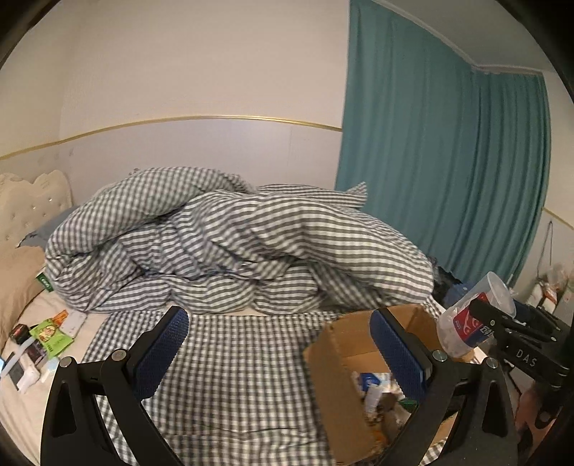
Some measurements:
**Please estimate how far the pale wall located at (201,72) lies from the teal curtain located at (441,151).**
1971mm

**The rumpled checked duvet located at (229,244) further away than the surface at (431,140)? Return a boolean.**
false

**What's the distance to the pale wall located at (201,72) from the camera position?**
951mm

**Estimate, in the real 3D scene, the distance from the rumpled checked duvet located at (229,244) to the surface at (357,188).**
807mm

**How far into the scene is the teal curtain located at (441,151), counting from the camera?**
1440mm

